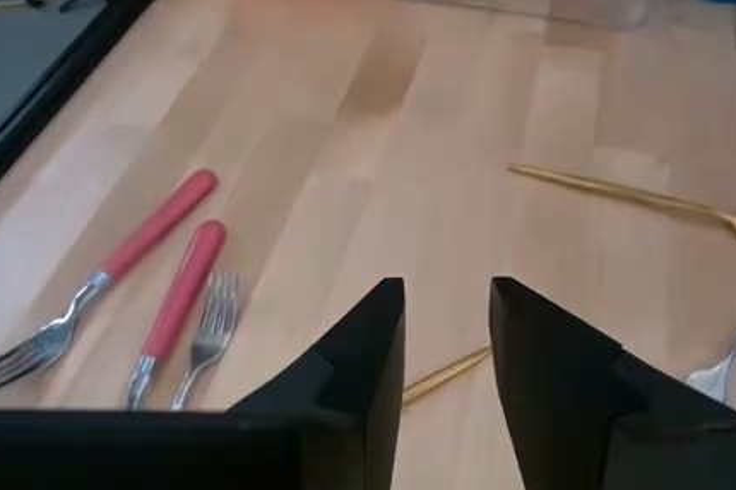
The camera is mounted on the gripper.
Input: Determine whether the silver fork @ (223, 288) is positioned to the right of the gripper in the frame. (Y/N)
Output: N
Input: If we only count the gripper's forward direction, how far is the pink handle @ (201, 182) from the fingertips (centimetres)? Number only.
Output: 27.2
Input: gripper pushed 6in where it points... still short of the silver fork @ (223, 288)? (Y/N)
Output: Y
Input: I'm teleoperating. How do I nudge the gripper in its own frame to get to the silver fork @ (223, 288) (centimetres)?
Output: left: 11.5, down: 11.1 and forward: 20.5
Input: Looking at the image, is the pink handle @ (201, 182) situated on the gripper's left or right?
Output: left
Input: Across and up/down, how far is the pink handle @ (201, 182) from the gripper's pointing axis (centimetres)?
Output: left: 14.6 and down: 6.4
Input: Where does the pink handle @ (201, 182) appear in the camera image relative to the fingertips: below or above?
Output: above
